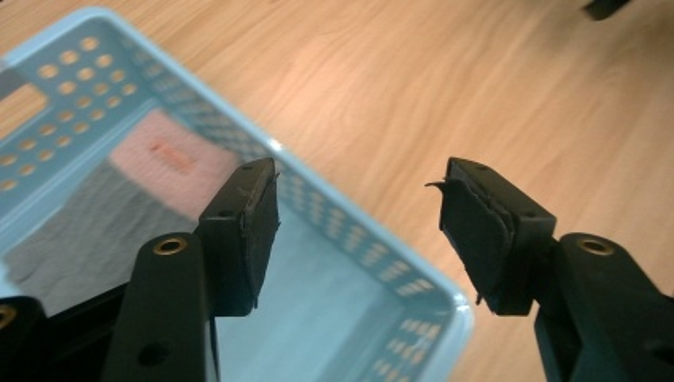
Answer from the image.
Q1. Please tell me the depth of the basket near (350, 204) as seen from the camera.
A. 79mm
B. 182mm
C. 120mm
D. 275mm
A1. B

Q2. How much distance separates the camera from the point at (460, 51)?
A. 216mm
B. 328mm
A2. B

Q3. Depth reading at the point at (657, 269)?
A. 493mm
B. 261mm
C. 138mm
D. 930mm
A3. B

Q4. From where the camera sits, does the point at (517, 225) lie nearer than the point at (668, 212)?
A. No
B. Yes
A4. B

